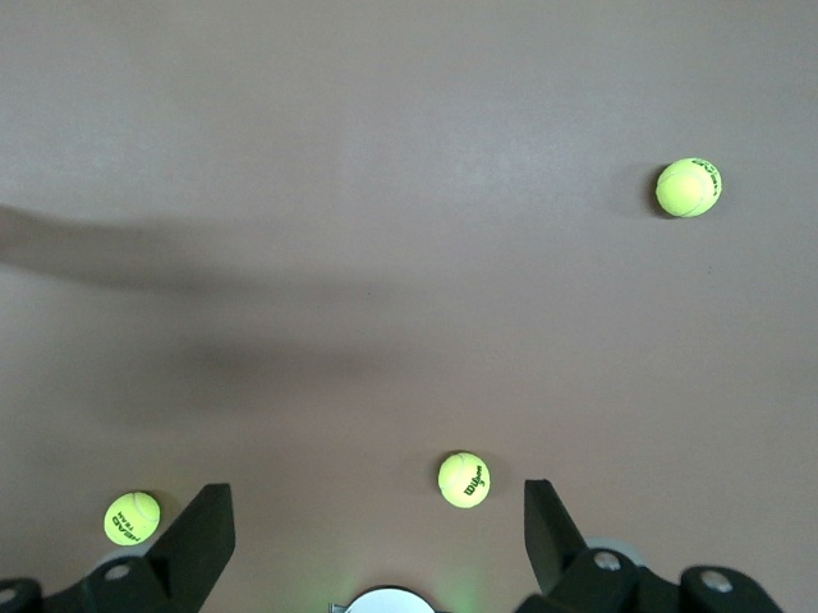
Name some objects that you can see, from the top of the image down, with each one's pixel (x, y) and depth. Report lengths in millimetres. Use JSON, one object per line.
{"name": "yellow tennis ball", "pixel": [689, 187], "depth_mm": 550}
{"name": "yellow tennis ball", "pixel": [464, 482], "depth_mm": 627}
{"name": "yellow tennis ball", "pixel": [132, 519], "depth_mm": 655}

